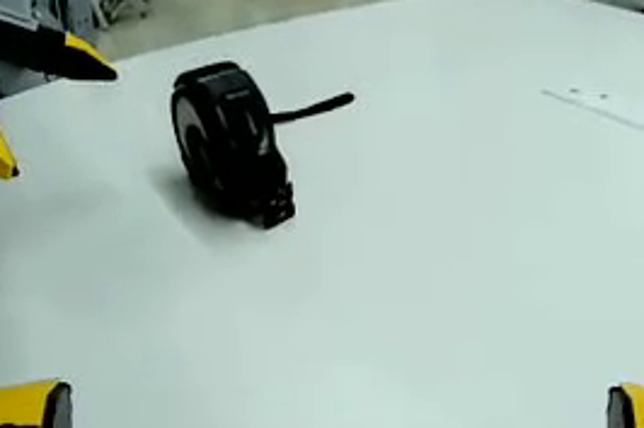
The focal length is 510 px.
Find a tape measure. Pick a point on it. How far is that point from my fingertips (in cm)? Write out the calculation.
Where the fingertips would meet: pixel (356, 373), depth: about 12.5 cm
Tape measure: pixel (226, 136), depth: about 30.2 cm
Forward = object depth - fingertip depth = 30.2 - 12.5 = 17.7 cm
Right of the fingertips: about -7.3 cm
Down from the fingertips: about -6.4 cm
Distance = sqrt(forward^2 + right^2 + down^2) = sqrt(17.7^2 + (-7.3)^2 + (-6.4)^2) = 20.2 cm
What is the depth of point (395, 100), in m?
0.488
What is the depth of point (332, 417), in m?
0.189
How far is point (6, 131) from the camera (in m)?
0.462
